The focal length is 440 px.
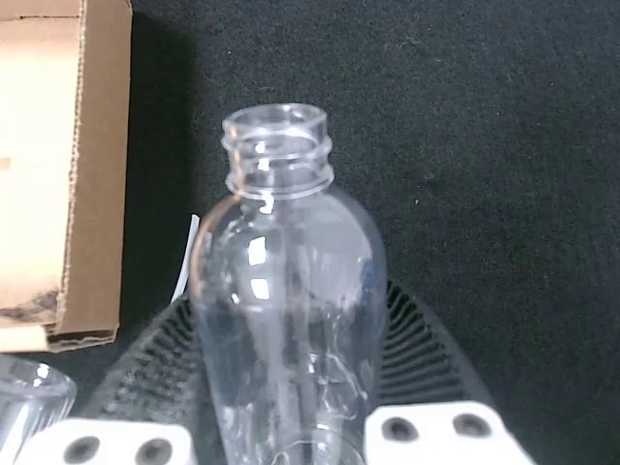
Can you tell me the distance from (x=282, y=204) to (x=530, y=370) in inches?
4.86

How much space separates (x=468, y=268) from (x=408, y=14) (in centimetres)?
11.9

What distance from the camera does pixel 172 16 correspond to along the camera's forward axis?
20.3 centimetres

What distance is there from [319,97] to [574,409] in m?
0.163

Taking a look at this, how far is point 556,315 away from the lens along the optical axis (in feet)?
0.579

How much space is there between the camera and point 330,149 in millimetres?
190

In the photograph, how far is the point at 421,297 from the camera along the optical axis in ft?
0.583

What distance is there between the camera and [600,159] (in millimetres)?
189

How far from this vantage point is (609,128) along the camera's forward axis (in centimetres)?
19.1

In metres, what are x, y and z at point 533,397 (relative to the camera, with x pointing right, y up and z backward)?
(0.089, -0.066, -0.170)

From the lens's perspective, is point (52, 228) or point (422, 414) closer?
point (422, 414)

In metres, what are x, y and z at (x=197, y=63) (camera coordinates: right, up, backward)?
(-0.048, 0.074, -0.199)

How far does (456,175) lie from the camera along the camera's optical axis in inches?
7.39

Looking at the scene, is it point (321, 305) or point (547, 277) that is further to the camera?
point (547, 277)

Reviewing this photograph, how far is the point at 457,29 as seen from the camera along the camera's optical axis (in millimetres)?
201

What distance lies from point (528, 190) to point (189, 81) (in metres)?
0.154

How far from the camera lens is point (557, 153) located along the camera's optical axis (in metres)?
0.189

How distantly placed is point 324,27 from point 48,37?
0.124 meters

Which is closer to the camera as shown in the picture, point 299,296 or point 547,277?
point 299,296

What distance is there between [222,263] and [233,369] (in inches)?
1.17

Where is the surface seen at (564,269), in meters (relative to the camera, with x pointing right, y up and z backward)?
(0.106, -0.017, -0.180)
